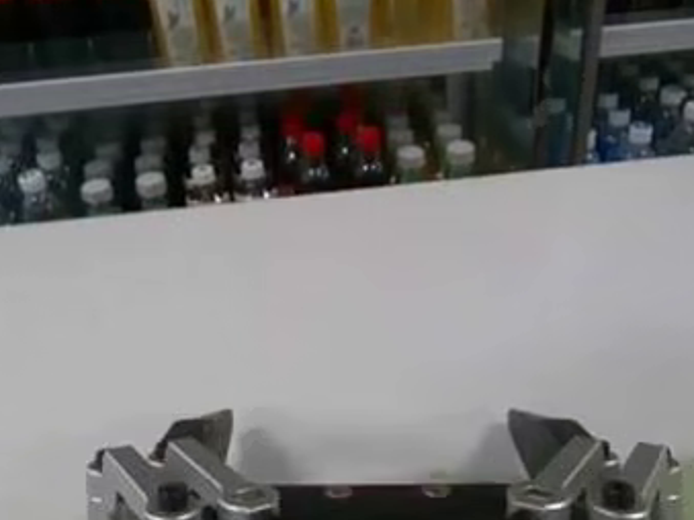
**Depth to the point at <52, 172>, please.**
The camera is separated from the point at <52, 172> by 92 centimeters.

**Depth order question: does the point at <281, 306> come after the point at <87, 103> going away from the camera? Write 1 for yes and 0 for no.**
0

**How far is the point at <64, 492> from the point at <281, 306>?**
As the crow flies, the point at <64, 492> to the point at <281, 306> is 11 centimeters.

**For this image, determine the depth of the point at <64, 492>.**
The point at <64, 492> is at a depth of 21 centimeters.

